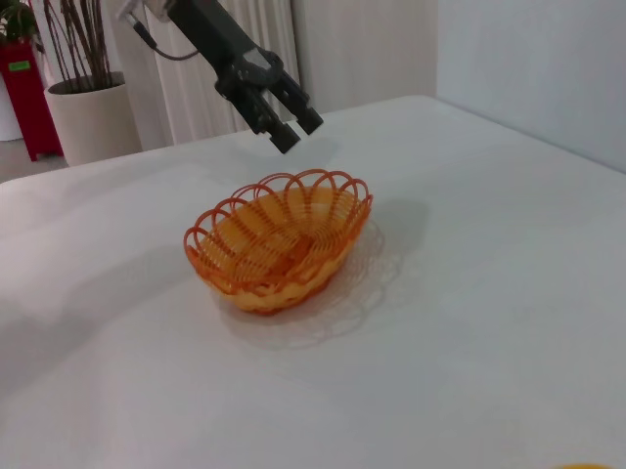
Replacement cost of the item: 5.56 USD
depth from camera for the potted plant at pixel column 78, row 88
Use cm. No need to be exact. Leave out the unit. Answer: 216
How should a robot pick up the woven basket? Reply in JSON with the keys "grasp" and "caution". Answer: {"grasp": "pinch the woven side wall near the rim", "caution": "grip gently so the thin loops along the edge don't bend or snap"}
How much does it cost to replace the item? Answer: Replacing the item costs 5.56 USD.
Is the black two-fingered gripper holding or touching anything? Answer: No, it's empty
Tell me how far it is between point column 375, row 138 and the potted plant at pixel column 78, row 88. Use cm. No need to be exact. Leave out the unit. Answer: 175
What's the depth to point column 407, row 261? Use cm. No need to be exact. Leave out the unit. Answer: 48
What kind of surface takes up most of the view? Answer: A smooth white tabletop
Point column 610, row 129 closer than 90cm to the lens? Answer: yes
